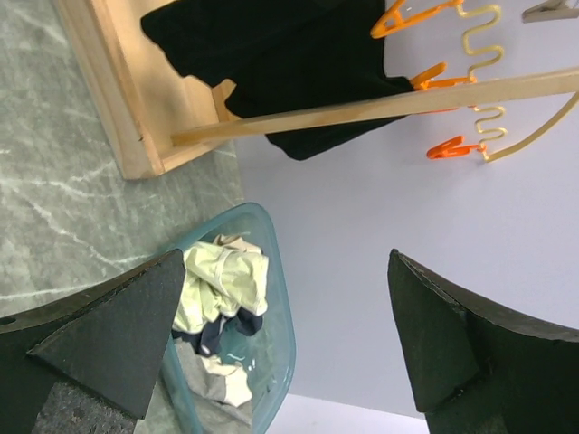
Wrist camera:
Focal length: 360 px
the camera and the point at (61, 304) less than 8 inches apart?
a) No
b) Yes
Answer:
b) Yes
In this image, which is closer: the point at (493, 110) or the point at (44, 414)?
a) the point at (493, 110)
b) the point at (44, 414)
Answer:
b) the point at (44, 414)
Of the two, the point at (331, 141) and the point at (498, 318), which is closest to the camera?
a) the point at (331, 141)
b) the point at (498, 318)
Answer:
b) the point at (498, 318)
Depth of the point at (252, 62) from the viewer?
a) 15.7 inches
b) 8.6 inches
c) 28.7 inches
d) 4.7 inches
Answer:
a) 15.7 inches
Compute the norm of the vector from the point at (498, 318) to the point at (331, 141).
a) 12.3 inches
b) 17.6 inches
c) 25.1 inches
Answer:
b) 17.6 inches
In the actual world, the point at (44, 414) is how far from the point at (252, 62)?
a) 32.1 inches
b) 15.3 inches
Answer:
b) 15.3 inches
